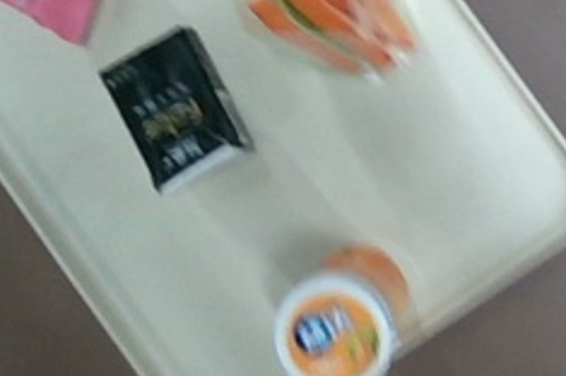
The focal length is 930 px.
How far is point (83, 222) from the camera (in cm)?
52.3
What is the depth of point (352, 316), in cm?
42.3
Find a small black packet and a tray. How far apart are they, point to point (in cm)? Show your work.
Small black packet: pixel (169, 95), depth ≈ 48.3 cm
Tray: pixel (437, 162), depth ≈ 49.6 cm
Gap across the image ≈ 14.4 cm
Depth gap = 49.6 − 48.3 = 1.3 cm
Distance = √(gap across the image² + depth gap²) = √(14.4² + 1.3²) = 14.5 cm
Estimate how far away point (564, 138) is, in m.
0.487
